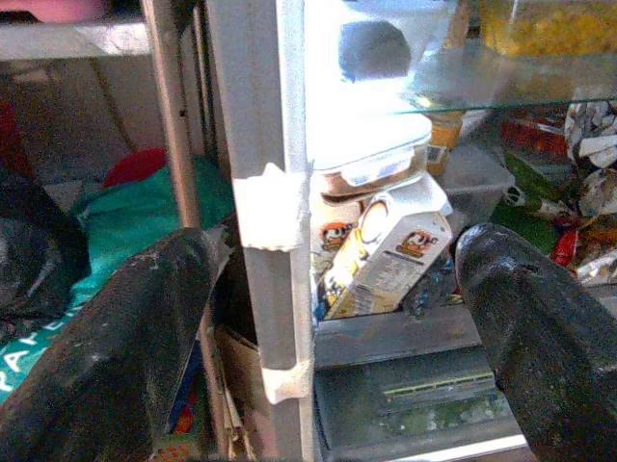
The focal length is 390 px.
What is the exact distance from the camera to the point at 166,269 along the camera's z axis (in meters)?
0.075

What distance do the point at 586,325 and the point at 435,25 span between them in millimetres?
314

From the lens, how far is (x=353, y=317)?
0.464 m

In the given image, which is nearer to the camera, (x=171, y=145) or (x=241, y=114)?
(x=241, y=114)

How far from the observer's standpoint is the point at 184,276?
0.270ft

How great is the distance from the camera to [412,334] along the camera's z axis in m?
0.491

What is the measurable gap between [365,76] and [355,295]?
0.234 meters

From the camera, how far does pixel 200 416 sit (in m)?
0.674

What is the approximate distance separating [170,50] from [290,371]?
0.839 ft

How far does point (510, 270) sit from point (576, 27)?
0.483 meters

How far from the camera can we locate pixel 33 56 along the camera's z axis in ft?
0.943

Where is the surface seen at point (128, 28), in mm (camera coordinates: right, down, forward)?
(-132, -150, 286)

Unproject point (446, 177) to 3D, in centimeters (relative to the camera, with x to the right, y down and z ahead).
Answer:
(16.5, -6.4, 46.3)

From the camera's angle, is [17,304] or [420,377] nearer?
[17,304]

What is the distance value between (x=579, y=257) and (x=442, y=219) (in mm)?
210

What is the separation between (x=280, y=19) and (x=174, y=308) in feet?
0.389

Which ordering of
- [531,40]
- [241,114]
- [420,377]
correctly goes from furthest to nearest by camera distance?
[420,377]
[531,40]
[241,114]

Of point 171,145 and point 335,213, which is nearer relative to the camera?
point 171,145

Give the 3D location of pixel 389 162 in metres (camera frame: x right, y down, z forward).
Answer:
(0.079, -0.068, 0.379)

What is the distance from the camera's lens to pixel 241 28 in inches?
5.74

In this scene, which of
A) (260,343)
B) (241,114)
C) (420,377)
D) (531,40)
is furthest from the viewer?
(420,377)

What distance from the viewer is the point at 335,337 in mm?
470

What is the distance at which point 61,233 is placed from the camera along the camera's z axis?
0.471 meters
